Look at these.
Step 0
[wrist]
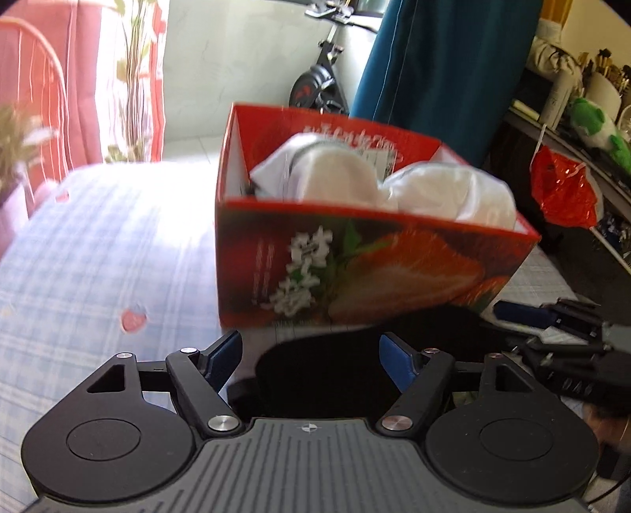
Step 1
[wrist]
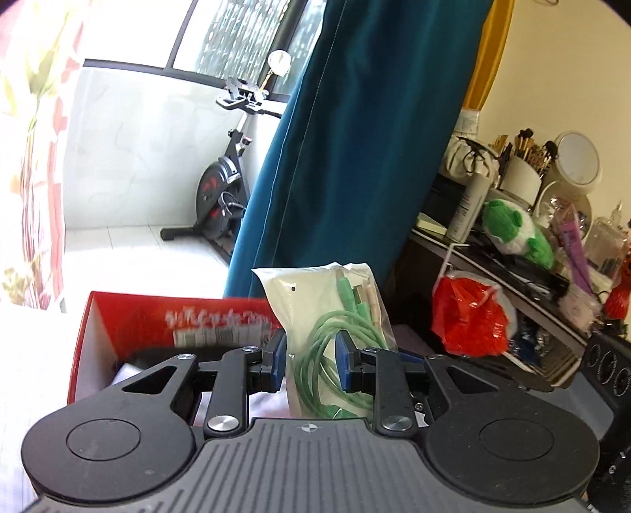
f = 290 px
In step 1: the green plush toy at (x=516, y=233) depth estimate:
49.3 cm.
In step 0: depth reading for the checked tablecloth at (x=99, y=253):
26.8 cm.
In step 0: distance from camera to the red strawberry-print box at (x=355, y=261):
20.9 cm.
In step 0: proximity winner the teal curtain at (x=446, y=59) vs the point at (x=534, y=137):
The teal curtain at (x=446, y=59).
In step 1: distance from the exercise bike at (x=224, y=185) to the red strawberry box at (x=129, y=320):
136.2 cm.
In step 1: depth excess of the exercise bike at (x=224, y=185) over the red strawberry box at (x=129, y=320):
123.7 cm.
